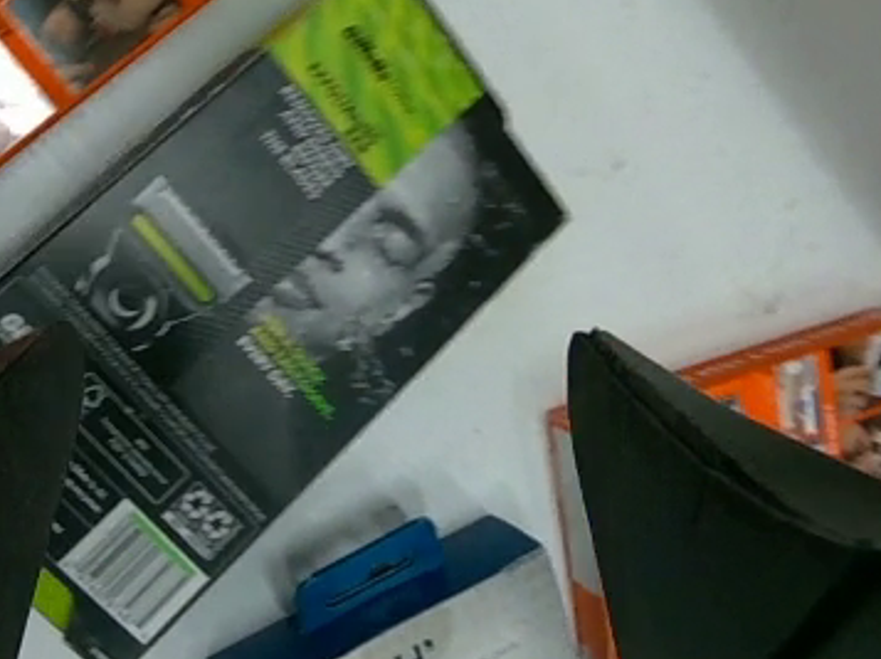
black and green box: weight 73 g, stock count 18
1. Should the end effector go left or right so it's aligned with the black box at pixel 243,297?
My answer: left.
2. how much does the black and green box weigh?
the black and green box weighs 73 g.
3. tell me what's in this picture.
two dark gripper fingers hover over a white surface with a black and green box showing a man's face, a blue item with a hang tab, and orange packages around the edges.
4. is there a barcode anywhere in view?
yes, there's a barcode printed on the packaging.
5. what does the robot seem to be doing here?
reaching for packaged items
